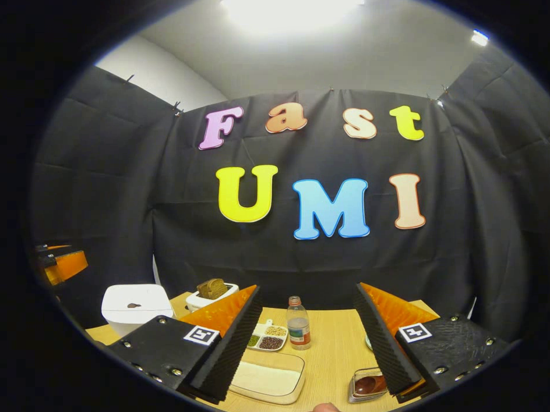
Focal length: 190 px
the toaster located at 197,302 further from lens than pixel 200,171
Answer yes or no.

no

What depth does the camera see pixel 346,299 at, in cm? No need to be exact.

79 cm

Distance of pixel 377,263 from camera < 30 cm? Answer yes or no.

no

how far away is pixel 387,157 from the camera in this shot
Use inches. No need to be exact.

33 in

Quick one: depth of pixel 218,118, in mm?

1141 mm

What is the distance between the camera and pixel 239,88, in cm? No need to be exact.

249 cm

